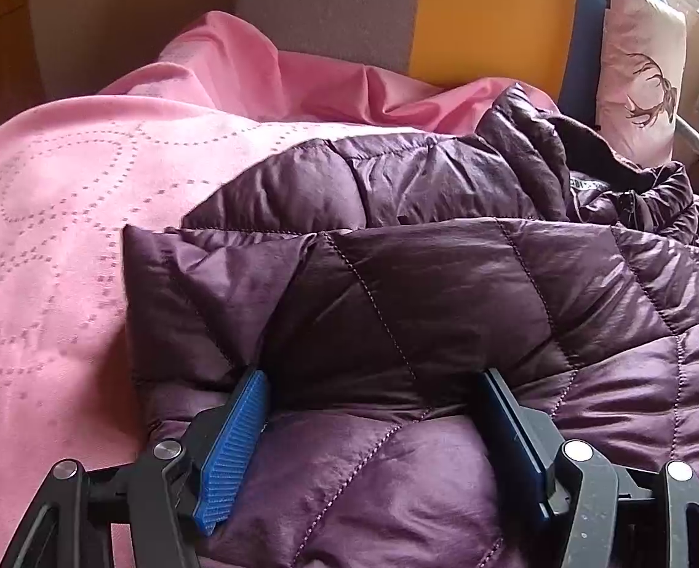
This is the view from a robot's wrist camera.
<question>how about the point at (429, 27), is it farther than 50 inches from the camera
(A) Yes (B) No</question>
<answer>B</answer>
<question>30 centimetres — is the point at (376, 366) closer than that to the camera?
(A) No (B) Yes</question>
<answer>B</answer>
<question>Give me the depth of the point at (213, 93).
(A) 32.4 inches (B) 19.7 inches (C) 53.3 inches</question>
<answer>B</answer>
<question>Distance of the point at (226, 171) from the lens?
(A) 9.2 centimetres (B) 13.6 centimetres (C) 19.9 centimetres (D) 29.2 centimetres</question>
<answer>C</answer>
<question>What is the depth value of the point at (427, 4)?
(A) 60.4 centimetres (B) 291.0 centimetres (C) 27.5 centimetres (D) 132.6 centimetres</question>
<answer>A</answer>
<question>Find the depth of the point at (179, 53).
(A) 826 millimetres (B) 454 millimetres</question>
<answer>B</answer>
